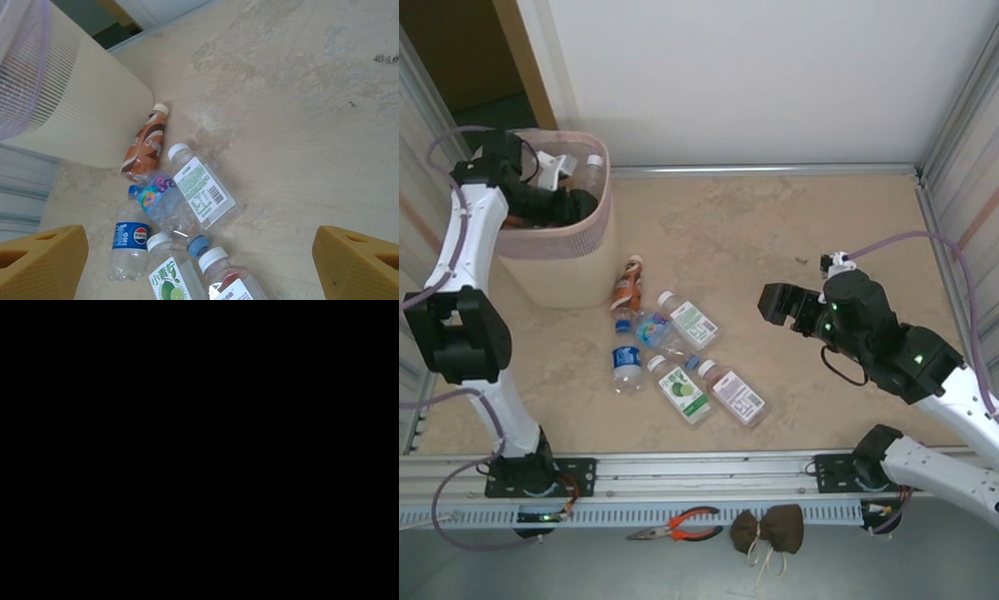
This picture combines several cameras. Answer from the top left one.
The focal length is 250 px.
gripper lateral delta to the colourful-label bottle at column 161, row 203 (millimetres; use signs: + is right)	-62
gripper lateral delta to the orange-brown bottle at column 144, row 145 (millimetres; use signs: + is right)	-103
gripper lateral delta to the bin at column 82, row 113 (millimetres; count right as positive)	-196
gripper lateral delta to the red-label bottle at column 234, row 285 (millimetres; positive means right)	41
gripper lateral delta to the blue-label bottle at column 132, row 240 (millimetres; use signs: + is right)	-110
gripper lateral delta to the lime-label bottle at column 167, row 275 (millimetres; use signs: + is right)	-46
